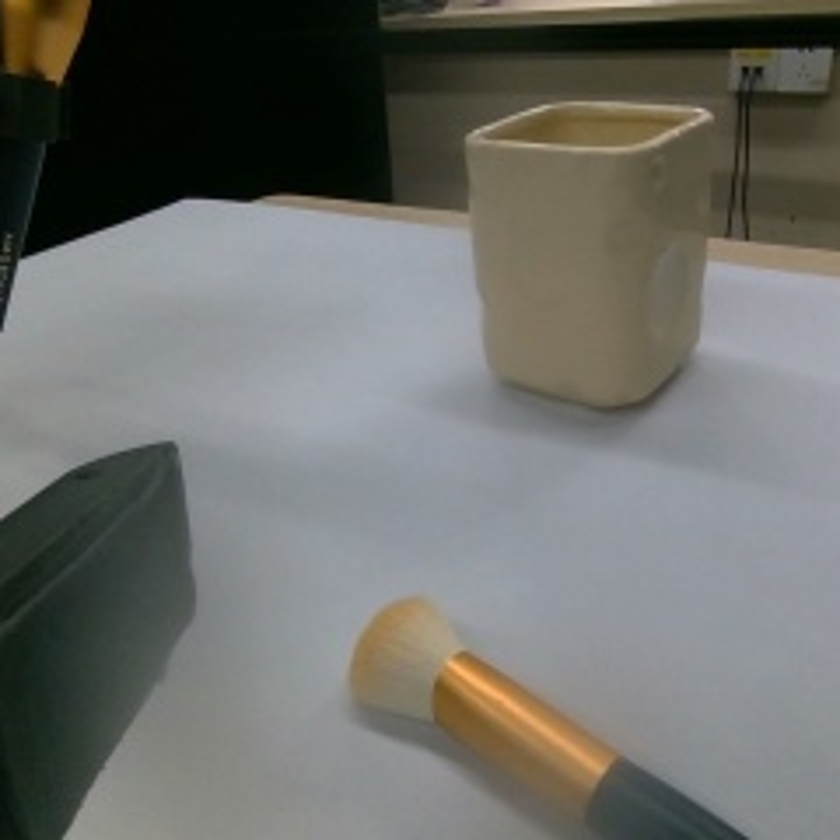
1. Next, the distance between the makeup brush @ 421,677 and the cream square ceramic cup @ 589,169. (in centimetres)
They're about 17.7 cm apart.
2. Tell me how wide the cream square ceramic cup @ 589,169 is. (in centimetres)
Somewhere near 9.6 cm.
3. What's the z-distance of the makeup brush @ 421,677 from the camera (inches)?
The depth is 7.5 in.
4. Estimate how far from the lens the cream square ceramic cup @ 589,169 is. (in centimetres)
That's 26.5 cm.
